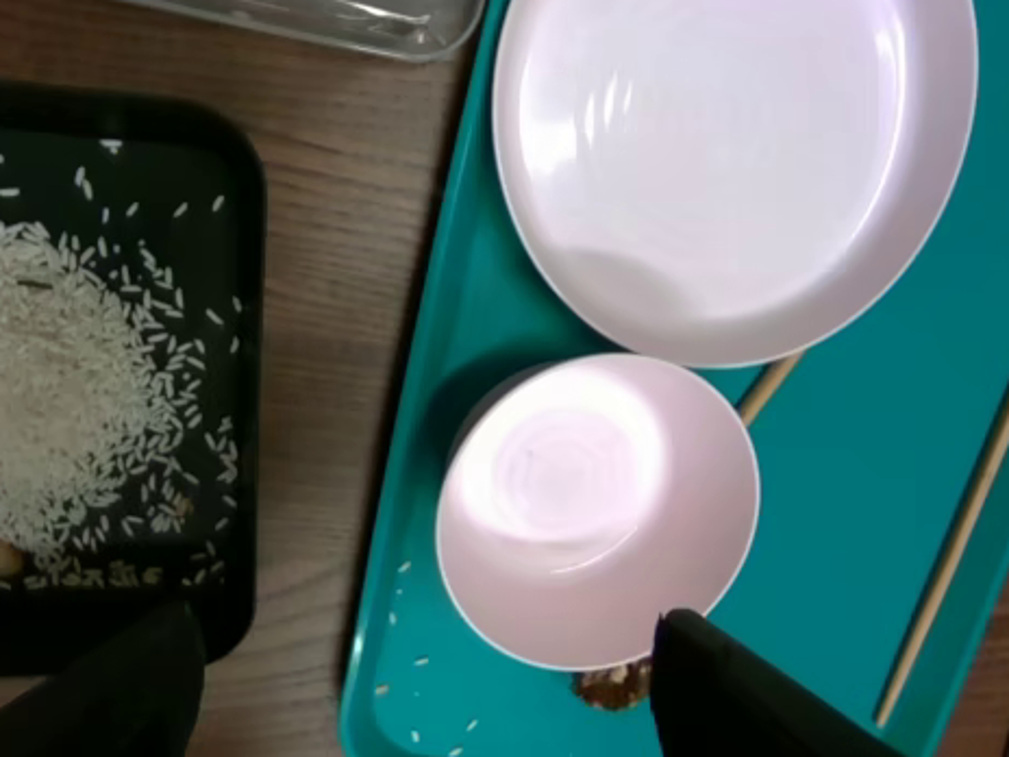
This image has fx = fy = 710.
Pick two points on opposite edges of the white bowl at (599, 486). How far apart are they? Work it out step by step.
Physical size ≈ 12.0 cm
Opposite edges: (459, 607), (733, 411)
Apparent size = sqrt((733 - 459)^2 + (607 - 411)^2) = 337 px
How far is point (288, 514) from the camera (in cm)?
27.8
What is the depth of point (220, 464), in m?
0.265
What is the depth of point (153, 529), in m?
0.266
